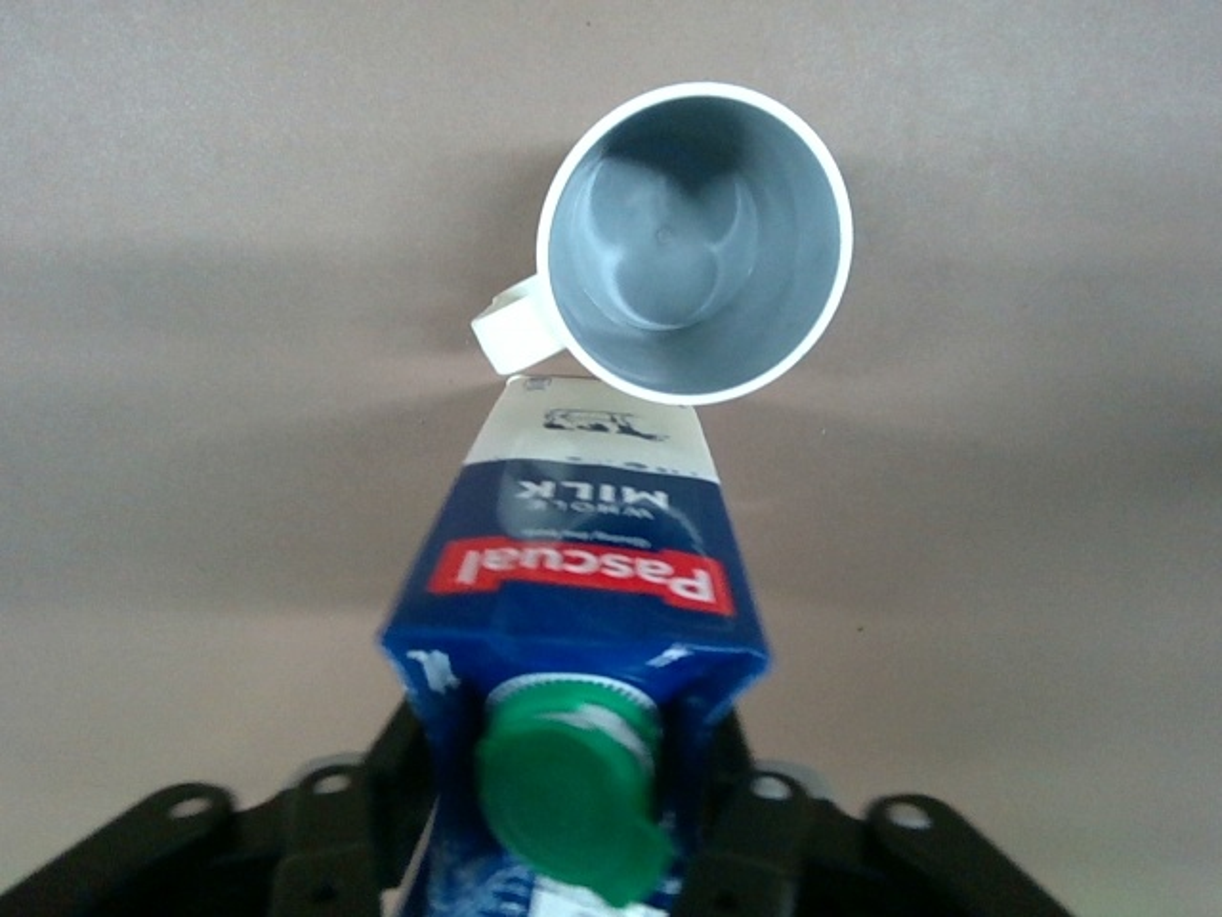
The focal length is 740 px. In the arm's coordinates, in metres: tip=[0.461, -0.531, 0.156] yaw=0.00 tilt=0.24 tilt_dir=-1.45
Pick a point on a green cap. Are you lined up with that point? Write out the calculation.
Green cap: at (571, 789)
Going straight down, the gripper lands at: (570, 746)
Error right in the picture ≈ 0.002 m
Error up in the picture ≈ 0.025 m (as if seen from straight overhead; perspective puts the point's pixel below the landing spot)
Picture right, in the arm's axes = (cos(yaw), sin(yaw)) = (cos(0.00), sin(0.00)) = (1.000, 0.000)
Picture up, in the arm's axes = (-sin(yaw), cos(yaw)) = (0.000, 1.000)
Move = error right × picture right + error up × picture up = 0.002 × (1.000, 0.000) + 0.025 × (0.000, 1.000) = (0.002, 0.025) m
Goal = tip + move = (0.461, -0.531) + (0.002, 0.025) = (0.463, -0.506) m
Distance to move = √(0.002² + 0.025²) = 0.025 m
Lined up (within 0.02 m)? 0.025 ≥ 0.02, so no
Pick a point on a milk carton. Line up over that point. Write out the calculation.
Milk carton: at (583, 574)
Going straight down, the gripper lands at: (570, 746)
Error right in the picture ≈ 0.004 m
Error up in the picture ≈ 0.049 m
Picture right, in the arm's axes = (cos(yaw), sin(yaw)) = (cos(0.00), sin(0.00)) = (1.000, 0.000)
Picture up, in the arm's axes = (-sin(yaw), cos(yaw)) = (0.000, 1.000)
Move = error right × picture right + error up × picture up = 0.004 × (1.000, 0.000) + 0.049 × (0.000, 1.000) = (0.004, 0.049) m
Goal = tip + move = (0.461, -0.531) + (0.004, 0.049) = (0.465, -0.482) m
Distance to move = √(0.004² + 0.049²) = 0.049 m
Lined up already (within 0.02 m)? 0.049 ≥ 0.02, so no
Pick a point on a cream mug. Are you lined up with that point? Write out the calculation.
Cream mug: at (690, 239)
Going straight down, the gripper lands at: (570, 746)
Error right in the picture ≈ 0.045 m
Error up in the picture ≈ 0.103 m
Picture right, in the arm's axes = (cos(yaw), sin(yaw)) = (cos(0.00), sin(0.00)) = (1.000, 0.000)
Picture up, in the arm's axes = (-sin(yaw), cos(yaw)) = (0.000, 1.000)
Move = error right × picture right + error up × picture up = 0.045 × (1.000, 0.000) + 0.103 × (0.000, 1.000) = (0.045, 0.103) m
Goal = tip + move = (0.461, -0.531) + (0.045, 0.103) = (0.506, -0.428) m
Distance to move = √(0.045² + 0.103²) = 0.112 m
Lined up (within 0.02 m)? 0.112 ≥ 0.02, so no
